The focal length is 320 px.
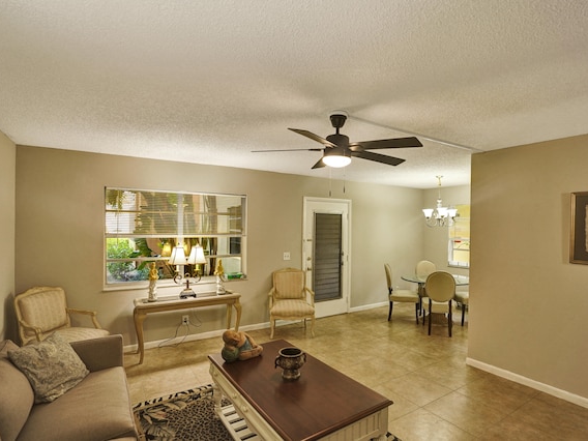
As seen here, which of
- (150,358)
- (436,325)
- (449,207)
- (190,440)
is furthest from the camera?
(449,207)

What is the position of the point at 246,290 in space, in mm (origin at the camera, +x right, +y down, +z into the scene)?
(-713, 1071, 4965)

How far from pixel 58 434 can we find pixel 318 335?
3436 millimetres

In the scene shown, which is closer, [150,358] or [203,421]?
[203,421]

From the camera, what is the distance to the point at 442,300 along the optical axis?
4740 millimetres

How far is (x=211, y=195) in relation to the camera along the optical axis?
15.6 feet

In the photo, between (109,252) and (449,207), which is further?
(449,207)

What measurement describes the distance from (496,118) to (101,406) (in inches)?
137

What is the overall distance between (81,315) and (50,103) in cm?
256

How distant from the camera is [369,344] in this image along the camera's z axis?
14.5 ft

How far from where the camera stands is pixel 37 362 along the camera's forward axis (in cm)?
223

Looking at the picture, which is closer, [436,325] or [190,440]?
[190,440]

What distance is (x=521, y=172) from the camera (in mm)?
3289

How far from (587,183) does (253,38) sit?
10.5 ft

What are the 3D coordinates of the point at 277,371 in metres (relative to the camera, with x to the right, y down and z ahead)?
(-0.12, 1.14, 2.44)

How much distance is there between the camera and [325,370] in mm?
2448

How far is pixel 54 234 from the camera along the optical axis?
3.82 m

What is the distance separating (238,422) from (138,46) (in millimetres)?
2691

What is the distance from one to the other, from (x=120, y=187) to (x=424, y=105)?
368 cm

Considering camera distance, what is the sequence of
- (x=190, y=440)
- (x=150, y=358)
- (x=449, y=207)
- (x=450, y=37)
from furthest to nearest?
(x=449, y=207) > (x=150, y=358) > (x=190, y=440) > (x=450, y=37)

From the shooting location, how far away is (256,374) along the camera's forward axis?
7.87 feet

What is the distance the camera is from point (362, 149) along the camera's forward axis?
2.34 metres

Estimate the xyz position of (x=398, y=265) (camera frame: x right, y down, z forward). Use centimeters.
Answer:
(223, 96, 676)
